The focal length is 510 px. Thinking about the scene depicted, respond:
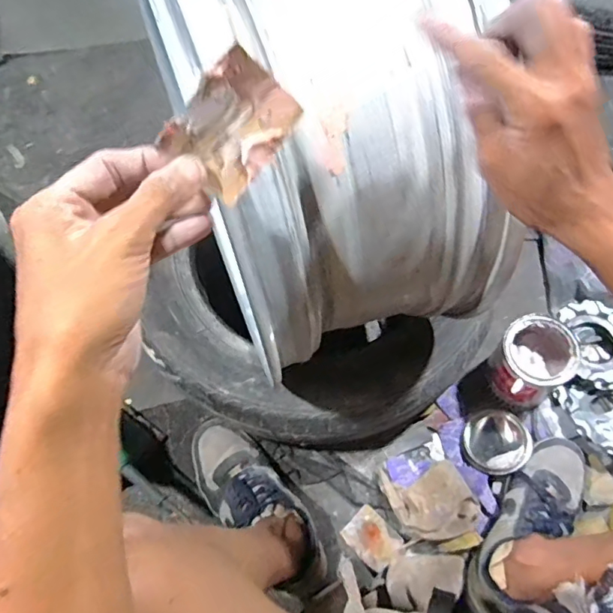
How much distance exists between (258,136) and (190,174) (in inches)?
1.70

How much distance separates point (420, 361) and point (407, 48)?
1.237 feet

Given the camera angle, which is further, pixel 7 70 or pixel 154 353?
pixel 7 70

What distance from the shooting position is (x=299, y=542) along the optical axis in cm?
63.7

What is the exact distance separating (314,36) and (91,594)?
37.8 centimetres

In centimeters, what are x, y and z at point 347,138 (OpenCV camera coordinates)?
(3.1, -12.5, 38.9)

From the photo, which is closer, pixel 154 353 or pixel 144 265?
pixel 144 265

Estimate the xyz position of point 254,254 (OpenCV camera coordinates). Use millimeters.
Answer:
(-38, -38, 387)

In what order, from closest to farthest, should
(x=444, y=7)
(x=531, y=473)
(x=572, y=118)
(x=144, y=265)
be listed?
(x=144, y=265) → (x=572, y=118) → (x=444, y=7) → (x=531, y=473)

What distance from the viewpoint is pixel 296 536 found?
25.01 inches

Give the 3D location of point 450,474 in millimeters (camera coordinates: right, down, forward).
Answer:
(203, 237, 704)

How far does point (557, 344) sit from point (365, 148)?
0.501 metres

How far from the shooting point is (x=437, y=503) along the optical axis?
685mm

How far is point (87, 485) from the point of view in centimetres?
24.2

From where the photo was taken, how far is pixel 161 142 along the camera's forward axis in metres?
0.276

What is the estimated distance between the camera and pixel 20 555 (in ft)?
0.717

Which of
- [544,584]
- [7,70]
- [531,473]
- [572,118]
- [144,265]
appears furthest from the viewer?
[7,70]

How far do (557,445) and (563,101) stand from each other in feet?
1.856

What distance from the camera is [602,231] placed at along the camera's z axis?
318 millimetres

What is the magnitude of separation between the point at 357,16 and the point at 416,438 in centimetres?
57.3

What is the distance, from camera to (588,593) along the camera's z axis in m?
0.471

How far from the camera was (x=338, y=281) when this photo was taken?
45.1 cm

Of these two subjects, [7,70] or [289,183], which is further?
[7,70]
